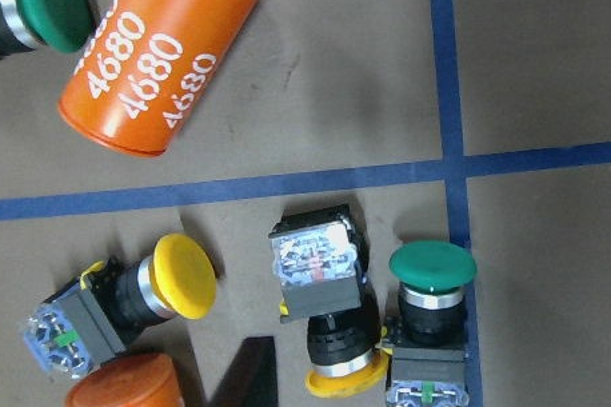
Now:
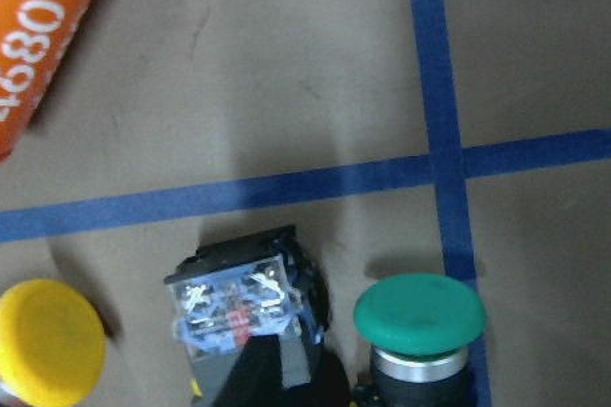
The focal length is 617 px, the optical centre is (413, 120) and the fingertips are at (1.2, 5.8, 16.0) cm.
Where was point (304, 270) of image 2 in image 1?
[356, 234]
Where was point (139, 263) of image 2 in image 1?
[240, 226]
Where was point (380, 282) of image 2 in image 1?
[405, 245]
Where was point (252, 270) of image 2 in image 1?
[326, 231]
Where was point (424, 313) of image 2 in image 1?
[436, 264]
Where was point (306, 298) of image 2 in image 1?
[357, 252]
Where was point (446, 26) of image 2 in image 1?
[457, 74]
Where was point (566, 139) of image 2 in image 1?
[535, 153]
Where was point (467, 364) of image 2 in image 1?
[463, 301]
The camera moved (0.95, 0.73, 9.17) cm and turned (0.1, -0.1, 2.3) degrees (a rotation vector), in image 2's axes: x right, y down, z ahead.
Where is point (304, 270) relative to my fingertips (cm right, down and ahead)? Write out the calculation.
Match in image 1: (356, 234)
Lens distortion: small
Corrected for the turn = (356, 234) rotated by (-0.1, 0.1, -2.3) degrees = (362, 237)
Parallax in x = 362 − 304 = 58 px
Pixels from centre = 362 − 413 = -51 px
Depth = (focal length × move right − pixels from centre × move ahead) / parallax = (617 × 0.95 − (-51) × 9.17) / 58 = (586.15 − (-467.67)) / 58 = 1053.82 / 58 = 18.2 cm
Right of the camera = (x − centre x) × depth / focal length = (304 − 413) × 18.2 / 617 = -3.2 cm
Down from the camera = (y − centre y) × depth / focal length = (270 − 120) × 18.2 / 617 = 4.4 cm
Offset = (right, down, depth) − fingertips = (-3.2, 4.4, 18.2) − (1.2, 5.8, 16.0) = (-4.4, -1.4, 2.2) cm
Is that point where the fingertips would close? no
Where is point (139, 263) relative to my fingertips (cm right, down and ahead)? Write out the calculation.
Match in image 1: (240, 226)
Lens distortion: small
Corrected for the turn = (240, 226) rotated by (-0.1, 0.1, -2.3) degrees = (246, 234)
Parallax in x = 246 − 139 = 107 px
Pixels from centre = 246 − 413 = -167 px
Depth = (focal length × move right − pixels from centre × move ahead) / parallax = (617 × 0.95 − (-167) × 9.17) / 107 = (586.15 − (-1531.39)) / 107 = 2117.54 / 107 = 19.8 cm
Right of the camera = (x − centre x) × depth / focal length = (139 − 413) × 19.8 / 617 = -8.8 cm
Down from the camera = (y − centre y) × depth / focal length = (263 − 120) × 19.8 / 617 = 4.6 cm
Offset = (right, down, depth) − fingertips = (-8.8, 4.6, 19.8) − (1.2, 5.8, 16.0) = (-10.0, -1.2, 3.8) cm
Is that point where the fingertips would close? no
